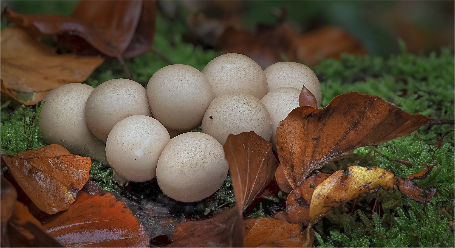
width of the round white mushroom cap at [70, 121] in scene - 27 millimetres.
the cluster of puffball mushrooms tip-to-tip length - 104 millimetres.
